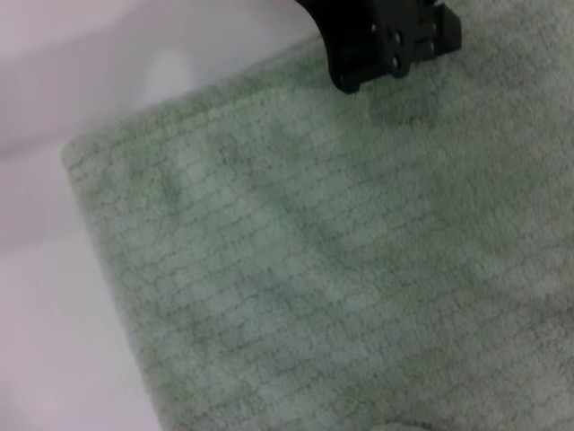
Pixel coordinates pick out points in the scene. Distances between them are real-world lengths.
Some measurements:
Straight-line distance, pixel (281, 299) to pixel (290, 361): 2.6 cm.
The range from the camera to pixel (290, 361) is 22.5 cm.
The distance between the lens and pixel (429, 109) is 25.2 cm.
Going straight from pixel (39, 283) to pixel (250, 148) covers 11.6 cm.
The distance from the camera to pixel (39, 283) is 25.3 cm.
From the lens, pixel (281, 299) is about 23.3 cm away.
